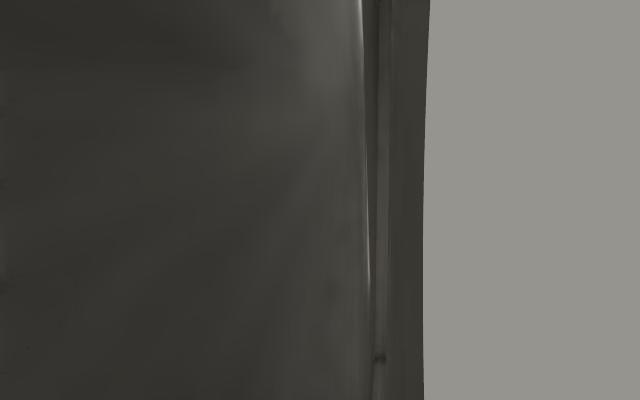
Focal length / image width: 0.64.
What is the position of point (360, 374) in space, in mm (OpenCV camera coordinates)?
(160, 688, 1628)

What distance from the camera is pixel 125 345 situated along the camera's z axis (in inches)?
6.22

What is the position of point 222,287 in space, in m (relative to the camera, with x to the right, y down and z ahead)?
(-0.059, 0.053, 0.250)

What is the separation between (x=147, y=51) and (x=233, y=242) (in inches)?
5.21

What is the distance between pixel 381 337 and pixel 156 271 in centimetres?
377.9

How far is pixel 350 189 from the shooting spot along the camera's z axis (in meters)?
1.080

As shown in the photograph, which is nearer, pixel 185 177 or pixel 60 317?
pixel 60 317

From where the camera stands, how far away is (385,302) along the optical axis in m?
3.670

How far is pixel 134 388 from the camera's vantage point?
164 millimetres

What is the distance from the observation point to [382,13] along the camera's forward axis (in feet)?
11.301

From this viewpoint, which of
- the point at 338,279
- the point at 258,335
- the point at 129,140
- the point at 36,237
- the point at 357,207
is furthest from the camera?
the point at 357,207

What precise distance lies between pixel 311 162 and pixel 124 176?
0.383 m

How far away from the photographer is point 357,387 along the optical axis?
57.70 inches

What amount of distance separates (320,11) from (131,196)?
0.503 m

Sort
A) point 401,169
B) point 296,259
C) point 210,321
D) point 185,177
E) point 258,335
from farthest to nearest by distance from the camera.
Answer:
point 296,259 → point 258,335 → point 210,321 → point 185,177 → point 401,169

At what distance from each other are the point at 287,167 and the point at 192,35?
0.207m

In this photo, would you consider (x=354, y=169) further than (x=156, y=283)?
Yes

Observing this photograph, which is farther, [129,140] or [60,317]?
[129,140]

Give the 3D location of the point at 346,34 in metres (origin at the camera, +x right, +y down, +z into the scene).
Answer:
(0.059, -0.371, 0.926)

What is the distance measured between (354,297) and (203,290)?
3.566 feet

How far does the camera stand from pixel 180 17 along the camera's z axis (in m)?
0.195

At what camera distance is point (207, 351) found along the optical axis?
0.230m

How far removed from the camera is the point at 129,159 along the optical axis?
6.24 inches
